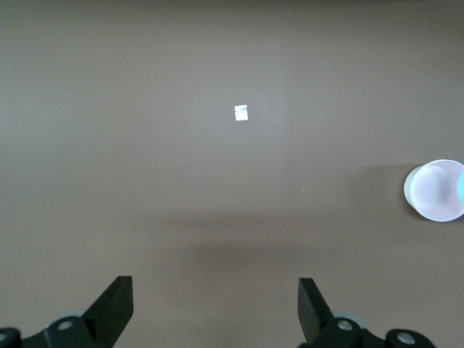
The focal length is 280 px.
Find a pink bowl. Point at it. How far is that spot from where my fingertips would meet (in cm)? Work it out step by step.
Where the fingertips would meet: pixel (216, 283), depth ≈ 16.4 cm
Pink bowl: pixel (436, 190), depth ≈ 57.1 cm
Ahead = object depth - fingertip depth = 57.1 - 16.4 = 40.7 cm
Right of the fingertips ≈ 42.6 cm
Down from the fingertips ≈ -3.5 cm
Distance = √(ahead² + right² + down²) = √(40.7² + 42.6² + (-3.5)²) = 59.0 cm
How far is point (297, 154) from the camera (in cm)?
58.4
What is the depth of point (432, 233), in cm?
58.6
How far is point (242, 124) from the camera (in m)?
0.584
